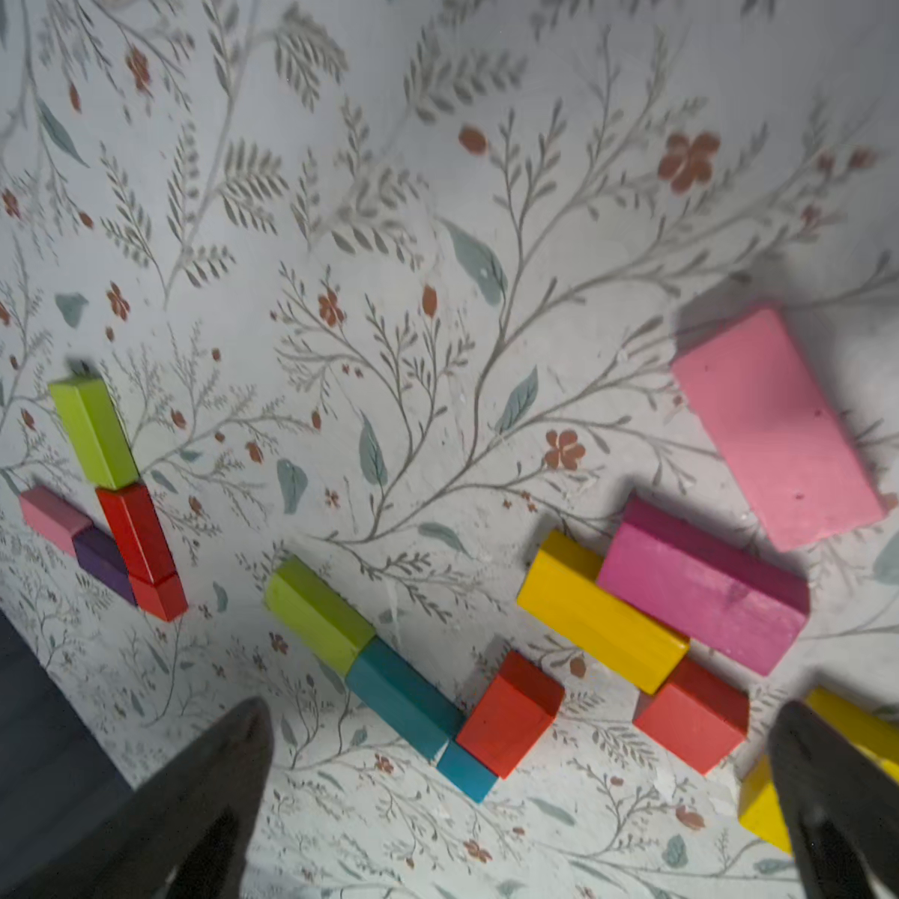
- Which way is the short teal block at (386,682) from the fingertips, left or right, and how far? Tell me briefly.
- For the short teal block at (386,682): 0.072m to the left.
- Relative to the gripper, how far over to the left or right is the magenta block at (670,569)? Tell me briefly.
- For the magenta block at (670,569): 0.045m to the right.
- Still short of the yellow block at (560,594) after the jaws advance 0.06m straight ahead?
- yes
- How far in front of the end effector tip, along its axis, is the short teal block at (386,682)? Tell me briefly.
- About 0.114m, forward only.
- Does the end effector need a leftward or rightward shift to align with the yellow block at (560,594)? Tell me briefly.
- The yellow block at (560,594)? right.
- Give the along-axis distance from the fingertip plane to the red block at (511,719). Tell me briefly.
- Approximately 0.085m.
- Suppose you drive the end effector forward by 0.1m. Would you still come up short of the magenta block at (670,569)?
- no
